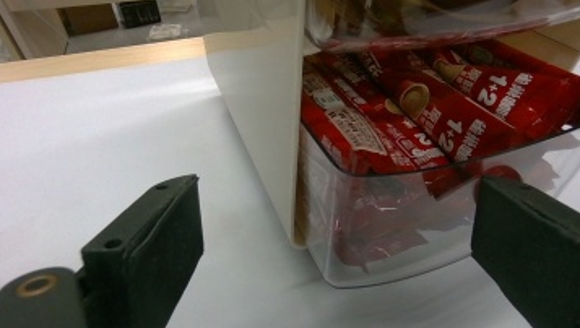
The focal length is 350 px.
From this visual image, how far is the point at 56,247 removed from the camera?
0.554 feet

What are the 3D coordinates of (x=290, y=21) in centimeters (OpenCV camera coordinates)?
(0.0, -3.5, 8.7)

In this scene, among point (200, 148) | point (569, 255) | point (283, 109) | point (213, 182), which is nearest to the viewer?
point (569, 255)

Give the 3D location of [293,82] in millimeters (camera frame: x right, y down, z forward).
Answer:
(1, -21, 93)

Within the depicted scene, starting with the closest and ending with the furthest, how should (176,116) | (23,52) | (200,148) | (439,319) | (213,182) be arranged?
(439,319)
(213,182)
(200,148)
(176,116)
(23,52)

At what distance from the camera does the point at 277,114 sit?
0.10 metres

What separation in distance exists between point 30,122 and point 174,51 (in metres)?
0.13

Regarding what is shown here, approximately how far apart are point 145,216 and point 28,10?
64.27 inches

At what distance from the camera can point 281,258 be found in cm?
16.3

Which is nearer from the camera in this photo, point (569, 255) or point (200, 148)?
point (569, 255)

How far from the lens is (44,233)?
0.17 metres

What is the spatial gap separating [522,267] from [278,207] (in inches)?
3.62

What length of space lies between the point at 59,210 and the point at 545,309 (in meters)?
0.21

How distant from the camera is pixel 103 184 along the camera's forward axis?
19.8 centimetres

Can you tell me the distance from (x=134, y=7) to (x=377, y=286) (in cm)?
214.4

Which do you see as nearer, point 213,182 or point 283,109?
point 283,109

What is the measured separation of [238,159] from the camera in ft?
0.70

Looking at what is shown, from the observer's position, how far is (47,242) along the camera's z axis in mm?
171

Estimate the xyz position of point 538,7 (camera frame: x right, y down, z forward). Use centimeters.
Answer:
(7.4, -4.7, 10.1)

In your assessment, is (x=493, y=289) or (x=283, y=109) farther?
(x=493, y=289)

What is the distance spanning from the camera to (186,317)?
14.4 centimetres

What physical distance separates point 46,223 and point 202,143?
8.9 centimetres

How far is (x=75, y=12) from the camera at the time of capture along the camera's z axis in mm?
1789
